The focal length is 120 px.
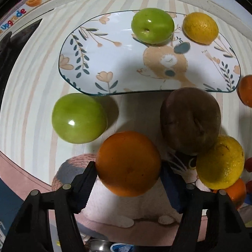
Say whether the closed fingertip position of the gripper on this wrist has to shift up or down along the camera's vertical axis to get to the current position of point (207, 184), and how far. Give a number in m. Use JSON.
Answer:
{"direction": "down", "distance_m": 0.018}

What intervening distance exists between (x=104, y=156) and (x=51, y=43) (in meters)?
0.248

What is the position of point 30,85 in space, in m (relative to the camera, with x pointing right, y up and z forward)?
(-0.180, 0.080, 0.161)

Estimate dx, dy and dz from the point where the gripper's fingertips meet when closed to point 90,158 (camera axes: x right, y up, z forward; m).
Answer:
(-0.048, 0.000, 0.015)

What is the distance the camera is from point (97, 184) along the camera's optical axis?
141 mm

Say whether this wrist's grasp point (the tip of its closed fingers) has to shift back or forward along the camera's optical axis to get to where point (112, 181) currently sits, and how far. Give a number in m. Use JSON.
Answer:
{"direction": "back", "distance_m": 0.034}

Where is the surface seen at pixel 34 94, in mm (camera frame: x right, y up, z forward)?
(-161, 58, 159)

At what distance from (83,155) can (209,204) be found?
0.146 meters

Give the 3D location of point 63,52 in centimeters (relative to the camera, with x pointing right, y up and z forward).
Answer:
(-8.8, 10.6, 12.8)

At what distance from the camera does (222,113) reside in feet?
0.436

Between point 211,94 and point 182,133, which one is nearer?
point 182,133

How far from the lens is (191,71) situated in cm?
13.2

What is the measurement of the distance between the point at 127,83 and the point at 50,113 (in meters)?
0.121

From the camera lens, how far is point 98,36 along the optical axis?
0.480 feet

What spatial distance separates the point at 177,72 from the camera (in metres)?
0.133

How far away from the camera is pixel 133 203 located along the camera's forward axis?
0.442ft

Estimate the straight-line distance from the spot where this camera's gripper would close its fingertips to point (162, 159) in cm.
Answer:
4.4

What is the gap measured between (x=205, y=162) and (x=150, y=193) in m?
0.080

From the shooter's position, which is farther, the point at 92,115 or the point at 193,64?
the point at 193,64

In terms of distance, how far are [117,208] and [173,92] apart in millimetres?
159

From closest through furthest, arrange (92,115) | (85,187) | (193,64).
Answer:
(85,187) → (92,115) → (193,64)

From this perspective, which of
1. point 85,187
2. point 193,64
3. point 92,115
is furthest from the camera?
point 193,64

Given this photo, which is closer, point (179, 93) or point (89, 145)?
point (179, 93)

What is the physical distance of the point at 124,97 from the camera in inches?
5.70

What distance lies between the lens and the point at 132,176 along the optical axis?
9.2cm

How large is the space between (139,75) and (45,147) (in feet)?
0.554

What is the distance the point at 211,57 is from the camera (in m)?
0.131
